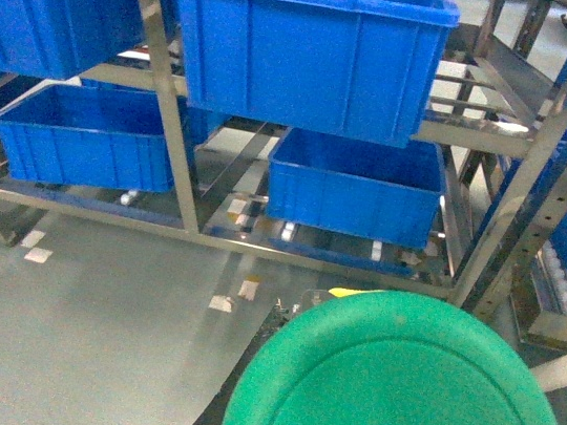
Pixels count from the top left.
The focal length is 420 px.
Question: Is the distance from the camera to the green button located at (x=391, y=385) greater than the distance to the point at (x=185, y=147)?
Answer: No

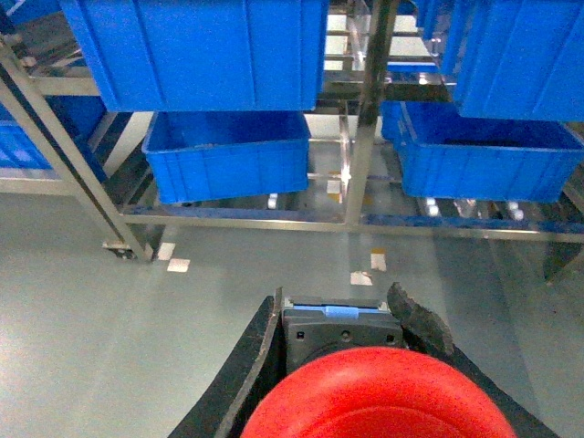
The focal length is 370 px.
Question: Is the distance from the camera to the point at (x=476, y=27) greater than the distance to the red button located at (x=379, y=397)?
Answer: Yes

